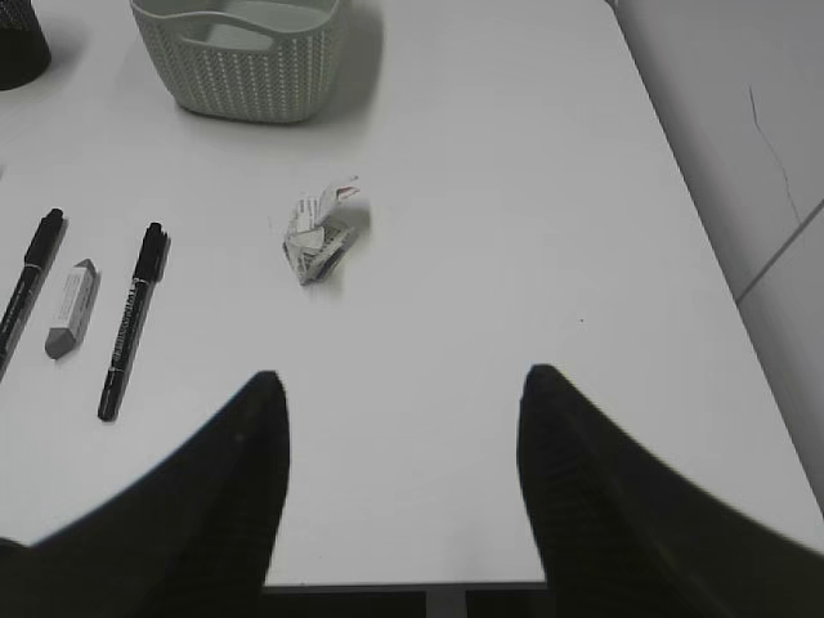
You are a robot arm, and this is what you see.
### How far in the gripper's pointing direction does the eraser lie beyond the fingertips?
Roughly 9.0in.

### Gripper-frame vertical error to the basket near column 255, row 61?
About 1.3in up.

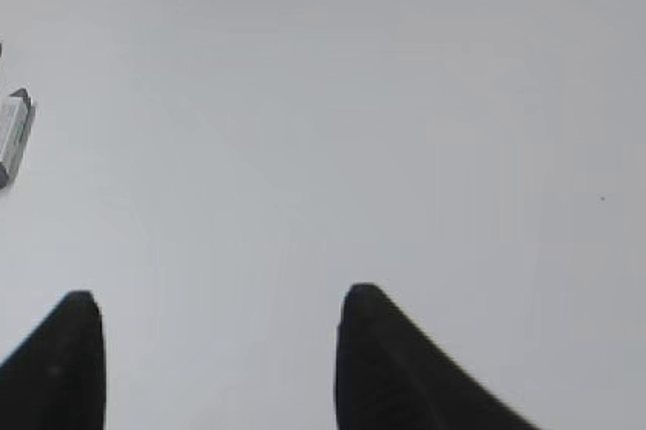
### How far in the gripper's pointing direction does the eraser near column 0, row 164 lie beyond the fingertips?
Roughly 10.5in.

